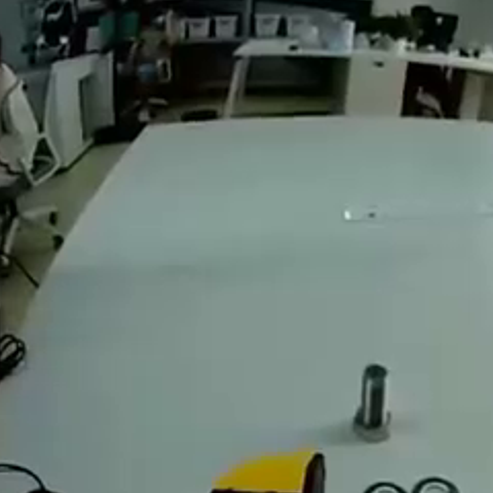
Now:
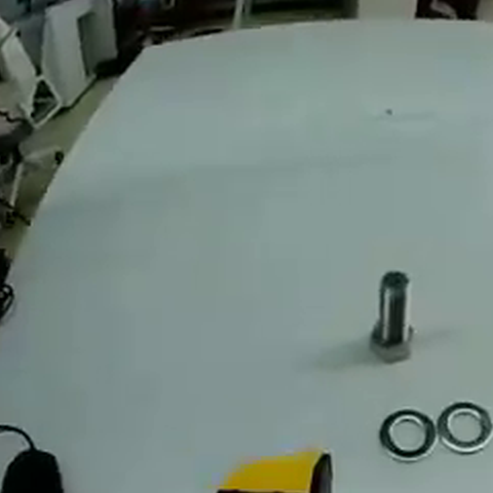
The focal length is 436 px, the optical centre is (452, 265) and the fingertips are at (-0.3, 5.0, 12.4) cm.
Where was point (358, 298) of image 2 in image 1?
[342, 386]
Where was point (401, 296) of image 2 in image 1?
[380, 386]
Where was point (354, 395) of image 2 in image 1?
[338, 468]
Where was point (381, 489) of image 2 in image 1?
out of view
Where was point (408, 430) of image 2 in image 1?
out of view
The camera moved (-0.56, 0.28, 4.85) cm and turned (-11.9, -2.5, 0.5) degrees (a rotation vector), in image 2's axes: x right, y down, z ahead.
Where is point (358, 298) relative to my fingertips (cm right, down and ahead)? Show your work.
In image 1: (342, 386)
Lens distortion: small
With the camera's turn undone = (342, 386) rotated by (11.9, 2.5, -0.5) degrees = (366, 293)
Parallax in x = 366 - 358 = 8 px, too small to triangulate
Depth by eye ≈ 33.2 cm
Right of the camera ≈ -7.3 cm
Down from the camera ≈ 2.6 cm
From the fingertips = (right, down, depth) - fingertips = (-7.3, 2.6, 33.2) - (-0.3, 5.0, 12.4) = (-7.0, -2.4, 20.8) cm
Is that point where the fingertips would close? no
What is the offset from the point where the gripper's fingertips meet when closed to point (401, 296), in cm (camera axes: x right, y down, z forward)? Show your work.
In image 1: (380, 386)
Lens distortion: small
With the camera's turn undone = (380, 386) rotated by (11.9, 2.5, -0.5) degrees = (402, 293)
Parallax in y = 293 - 296 = -3 px, too small to triangulate
Depth by eye ≈ 26.2 cm
Right of the camera = (x - centre x) · depth / focal length = (401 - 452) · 26.2 / 436 = -3.1 cm
Down from the camera = (y - centre y) · depth / focal length = (296 - 265) · 26.2 / 436 = 1.9 cm
From the fingertips = (right, down, depth) - fingertips = (-3.1, 1.9, 26.2) - (-0.3, 5.0, 12.4) = (-2.8, -3.1, 13.8) cm
Is that point where the fingertips would close? no
